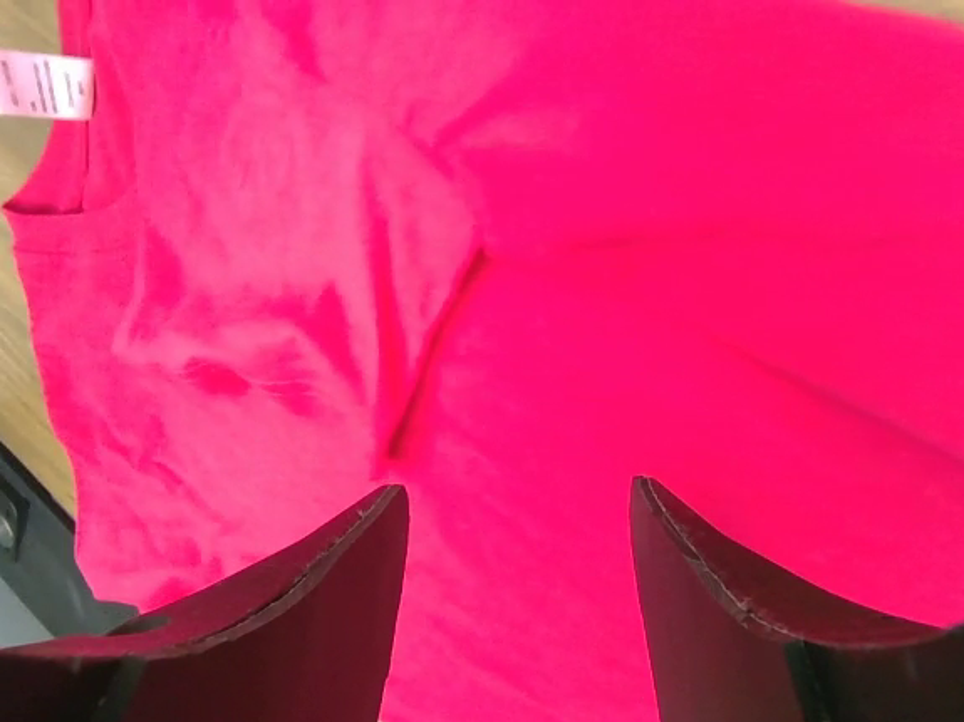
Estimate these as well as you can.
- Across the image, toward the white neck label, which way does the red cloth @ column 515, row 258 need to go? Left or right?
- left
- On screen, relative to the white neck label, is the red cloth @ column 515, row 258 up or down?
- down
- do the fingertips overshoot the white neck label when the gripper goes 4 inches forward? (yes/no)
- no
